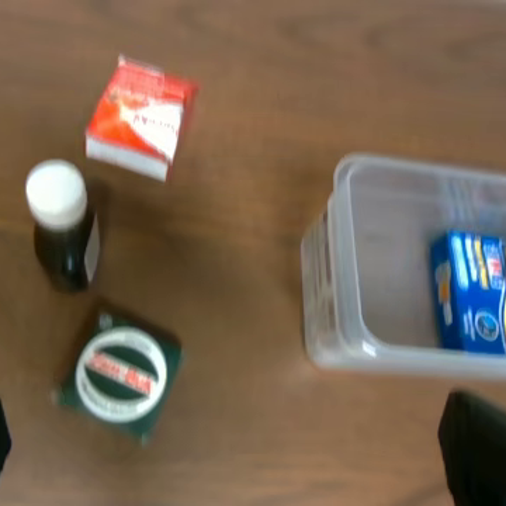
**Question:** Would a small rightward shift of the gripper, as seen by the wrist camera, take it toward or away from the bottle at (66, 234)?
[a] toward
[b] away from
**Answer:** b

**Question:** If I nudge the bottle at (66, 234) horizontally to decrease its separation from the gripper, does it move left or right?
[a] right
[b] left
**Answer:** a

